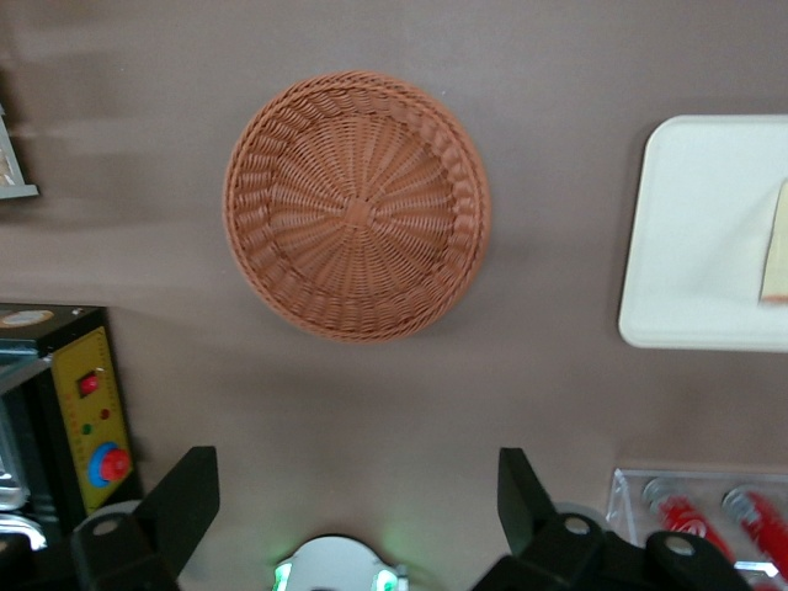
- the basket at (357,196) left or right of hand: Left.
- TCP to the basket along tool axis: 41.4 centimeters.
- wrist image vertical delta from the gripper axis to the basket: 10.8 centimeters up.
